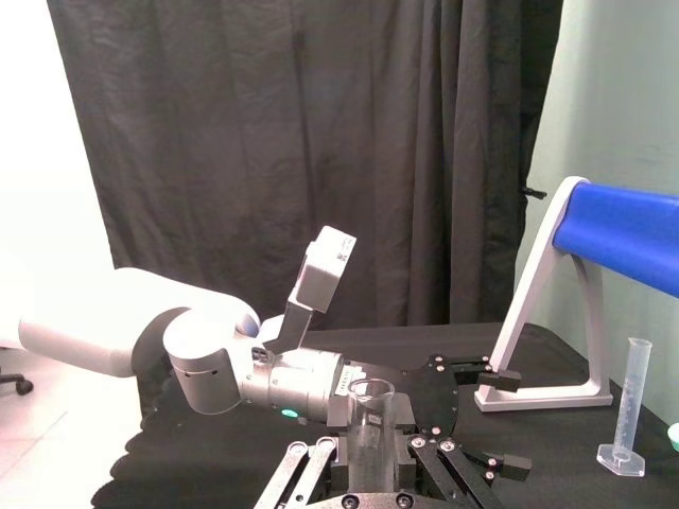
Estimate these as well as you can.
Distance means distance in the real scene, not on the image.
Please determine how far apart the spot at pixel [568, 292] and the spot at pixel [103, 388] are.
75.2 inches
Are the camera and the spot at pixel [416, 304] more than 90 inches apart?
No
What is the direct line distance between the spot at pixel [572, 320] and the spot at pixel [205, 327]?
42.5 inches
What's the depth of the spot at pixel [103, 388] in this frame?
73.5 inches
How far off is the spot at pixel [572, 320] from whoever took this picture?
44.5 inches
Distance, the spot at pixel [516, 337] to the spot at pixel [266, 18]?
39.1 inches
